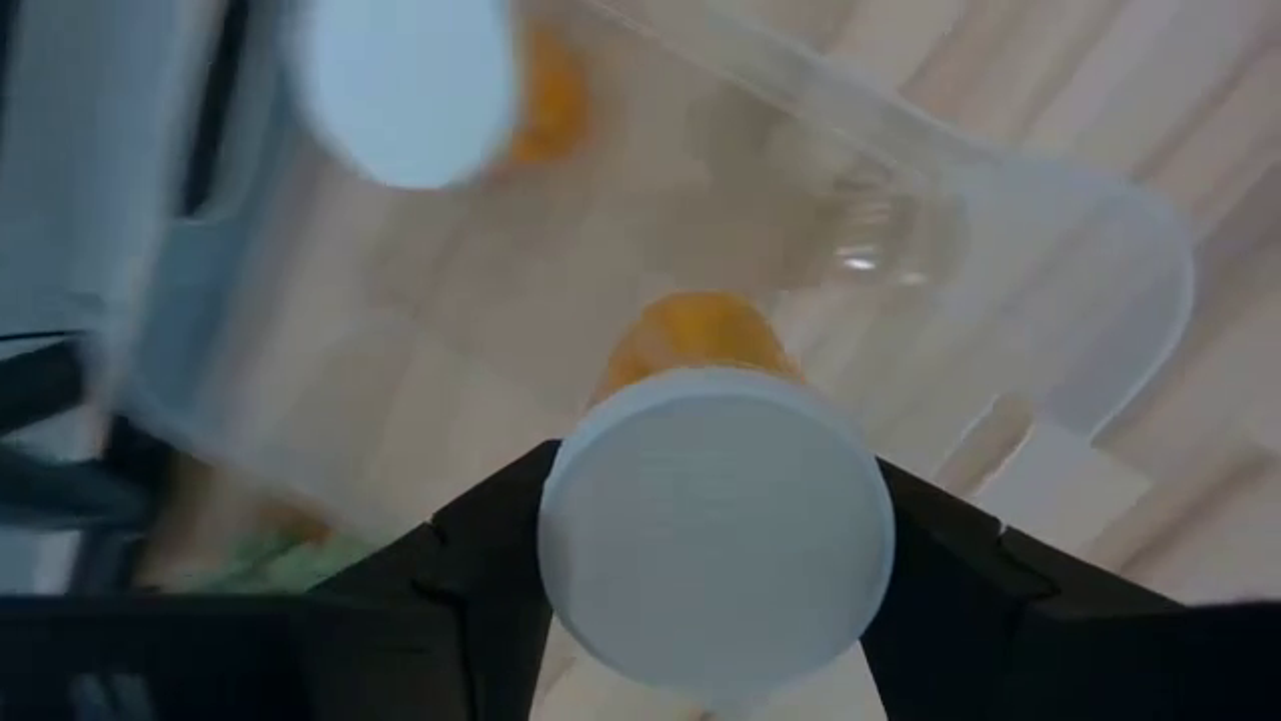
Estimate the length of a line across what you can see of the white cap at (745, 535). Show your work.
True size ≈ 4.2 cm
Edges: (539, 535), (891, 535)
Size in the image = 891 - 539 = 352 px
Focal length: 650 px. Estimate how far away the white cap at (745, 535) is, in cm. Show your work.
Distance from the camera = focal length · true size / size in the image = 650 · 4.2 / 352 = 7.8 cm
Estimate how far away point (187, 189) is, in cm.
15.0
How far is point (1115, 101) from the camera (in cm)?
16.8
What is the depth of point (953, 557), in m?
0.068
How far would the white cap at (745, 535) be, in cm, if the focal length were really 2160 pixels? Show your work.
Distance from the camera = focal length · true size / size in the image = 2160 · 4.2 / 352 = 25.8 cm
